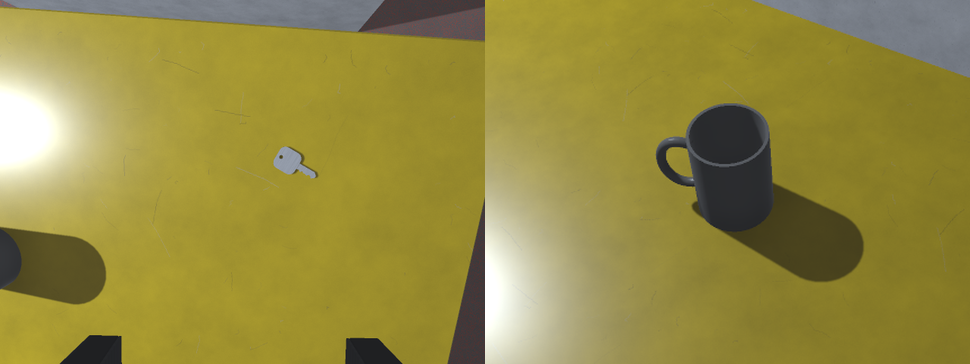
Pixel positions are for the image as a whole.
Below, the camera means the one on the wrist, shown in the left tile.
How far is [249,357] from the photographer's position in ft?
1.228

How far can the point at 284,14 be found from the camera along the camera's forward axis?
0.938m

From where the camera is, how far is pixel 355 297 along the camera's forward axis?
13.80 inches

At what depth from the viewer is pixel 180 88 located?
333 millimetres

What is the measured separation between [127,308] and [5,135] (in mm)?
236

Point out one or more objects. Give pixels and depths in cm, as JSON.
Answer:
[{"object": "key", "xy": [291, 162], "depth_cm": 33.1}]

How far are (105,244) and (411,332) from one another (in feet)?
1.143

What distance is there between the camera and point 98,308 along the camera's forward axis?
0.384 meters

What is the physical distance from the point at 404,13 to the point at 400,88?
89.6 centimetres

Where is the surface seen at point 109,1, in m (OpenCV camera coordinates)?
(-0.395, -0.533, 0.965)

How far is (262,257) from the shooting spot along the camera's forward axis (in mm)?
354

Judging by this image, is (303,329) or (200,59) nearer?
(200,59)

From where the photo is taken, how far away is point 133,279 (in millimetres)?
373

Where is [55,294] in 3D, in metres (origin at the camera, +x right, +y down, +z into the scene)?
(-0.221, 0.133, 0.386)

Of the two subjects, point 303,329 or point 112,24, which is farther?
point 303,329

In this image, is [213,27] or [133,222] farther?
[133,222]

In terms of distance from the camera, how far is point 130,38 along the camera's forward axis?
0.330 metres

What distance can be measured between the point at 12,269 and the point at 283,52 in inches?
14.95
